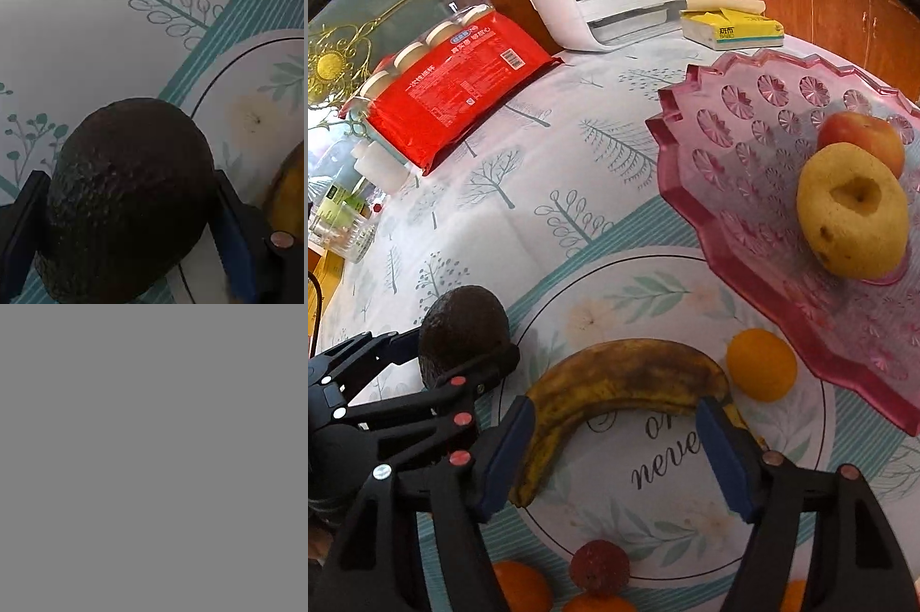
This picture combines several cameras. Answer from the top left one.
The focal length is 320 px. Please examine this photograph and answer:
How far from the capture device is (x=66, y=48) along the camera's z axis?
0.150 meters

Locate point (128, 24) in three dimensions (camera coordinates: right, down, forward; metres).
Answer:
(-0.012, -0.067, 0.157)

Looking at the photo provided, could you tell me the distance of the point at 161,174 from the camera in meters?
0.089

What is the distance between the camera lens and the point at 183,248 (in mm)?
102

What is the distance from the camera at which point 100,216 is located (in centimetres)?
8.3

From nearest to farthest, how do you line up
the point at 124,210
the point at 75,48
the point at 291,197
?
the point at 124,210 → the point at 291,197 → the point at 75,48

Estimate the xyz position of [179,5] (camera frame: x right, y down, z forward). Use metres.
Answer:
(0.017, -0.082, 0.164)

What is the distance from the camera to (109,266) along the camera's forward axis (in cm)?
8.8

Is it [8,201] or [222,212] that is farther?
[8,201]

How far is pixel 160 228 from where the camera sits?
0.090 metres

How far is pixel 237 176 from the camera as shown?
0.482 feet

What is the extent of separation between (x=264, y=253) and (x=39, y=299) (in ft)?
0.323

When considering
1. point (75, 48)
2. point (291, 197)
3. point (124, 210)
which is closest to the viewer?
point (124, 210)

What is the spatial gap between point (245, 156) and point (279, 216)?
0.039 metres

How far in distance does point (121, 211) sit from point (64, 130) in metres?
0.070

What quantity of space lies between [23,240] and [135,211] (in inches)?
1.27

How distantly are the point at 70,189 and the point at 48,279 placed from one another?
0.035 metres

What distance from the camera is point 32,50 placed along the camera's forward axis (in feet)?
0.483

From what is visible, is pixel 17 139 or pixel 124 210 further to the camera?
pixel 17 139

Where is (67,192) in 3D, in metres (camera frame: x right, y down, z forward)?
(-0.023, 0.012, 0.086)

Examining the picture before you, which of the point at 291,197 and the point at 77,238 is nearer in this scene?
the point at 77,238

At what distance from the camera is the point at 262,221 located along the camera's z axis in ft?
0.293

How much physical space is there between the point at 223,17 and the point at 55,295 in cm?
16.2
